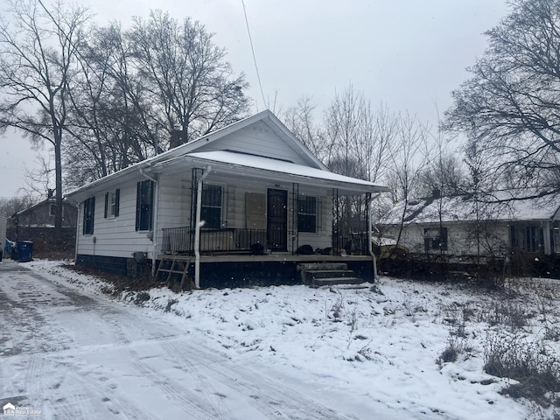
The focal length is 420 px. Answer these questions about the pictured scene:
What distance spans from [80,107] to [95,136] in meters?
2.10

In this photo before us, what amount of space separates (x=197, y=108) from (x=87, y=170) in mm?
8837

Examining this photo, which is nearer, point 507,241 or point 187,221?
point 187,221

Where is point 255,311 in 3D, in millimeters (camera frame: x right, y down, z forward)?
(-458, 1922, 7906)

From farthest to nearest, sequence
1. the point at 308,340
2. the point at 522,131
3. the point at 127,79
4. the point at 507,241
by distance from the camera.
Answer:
the point at 127,79, the point at 507,241, the point at 522,131, the point at 308,340

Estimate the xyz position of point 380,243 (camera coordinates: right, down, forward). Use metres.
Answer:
(4.56, 1.53, 18.91)

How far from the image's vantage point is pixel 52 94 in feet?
97.8

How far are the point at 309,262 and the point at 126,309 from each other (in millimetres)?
5296

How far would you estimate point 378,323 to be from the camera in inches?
298

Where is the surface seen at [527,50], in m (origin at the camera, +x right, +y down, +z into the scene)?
(10.11, -6.53, 17.00)

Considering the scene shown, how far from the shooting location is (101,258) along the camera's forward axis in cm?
1577

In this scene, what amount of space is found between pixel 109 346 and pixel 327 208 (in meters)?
10.9

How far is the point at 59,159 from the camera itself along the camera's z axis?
31188 millimetres

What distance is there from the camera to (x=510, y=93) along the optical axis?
17016 mm

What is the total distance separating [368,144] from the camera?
2169cm

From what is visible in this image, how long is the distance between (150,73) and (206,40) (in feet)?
14.9

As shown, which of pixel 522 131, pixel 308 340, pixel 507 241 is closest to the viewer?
pixel 308 340

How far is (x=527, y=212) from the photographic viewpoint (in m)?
23.5

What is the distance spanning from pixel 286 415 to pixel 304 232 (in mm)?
11162

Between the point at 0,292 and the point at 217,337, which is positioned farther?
the point at 0,292

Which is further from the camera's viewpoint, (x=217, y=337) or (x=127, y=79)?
(x=127, y=79)

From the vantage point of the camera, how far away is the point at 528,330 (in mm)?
7133

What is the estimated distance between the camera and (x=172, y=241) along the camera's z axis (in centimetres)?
1152
